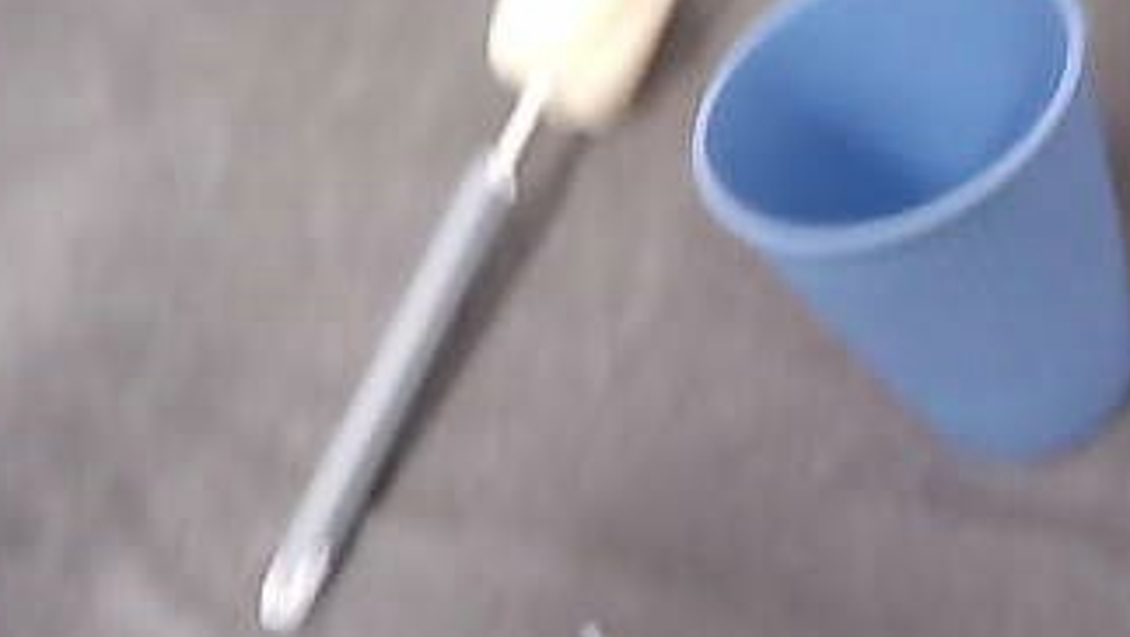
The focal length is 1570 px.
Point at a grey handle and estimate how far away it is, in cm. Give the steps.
Pixel: (351, 460)
Endpoints: (269, 629), (502, 162)
Size in the image = √((502 - 269)² + (629 - 162)²) = 522 px
True size ≈ 17.1 cm
Depth = focal length · true size / size in the image = 1570 · 17.1 / 522 = 51.4 cm
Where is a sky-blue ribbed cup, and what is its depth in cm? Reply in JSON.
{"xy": [897, 141], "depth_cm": 38.3}
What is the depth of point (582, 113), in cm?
52.9
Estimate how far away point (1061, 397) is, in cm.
36.2
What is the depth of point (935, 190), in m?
0.395
